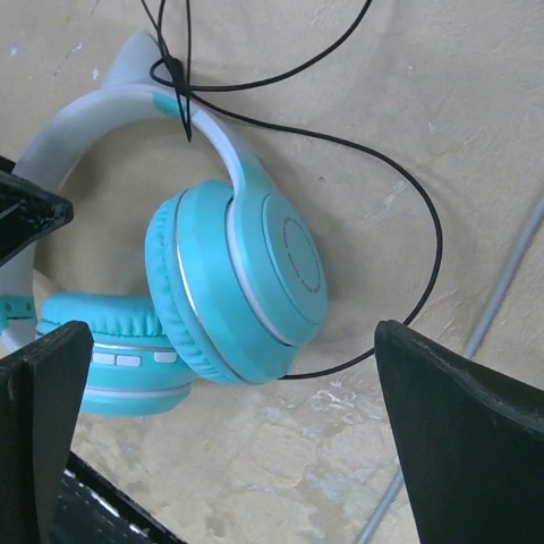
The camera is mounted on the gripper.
Operator: If a cover slid in from the right edge of the image, would the teal-and-white headphones at pixel (229, 316) be hidden before or after the white pointed ear at pixel (138, 53)?
Robot: Before
Operator: If a robot wrongly reported which side of the teal-and-white headphones at pixel (229, 316) the white pointed ear at pixel (138, 53) is on, what did it report, left or right?
Robot: Right
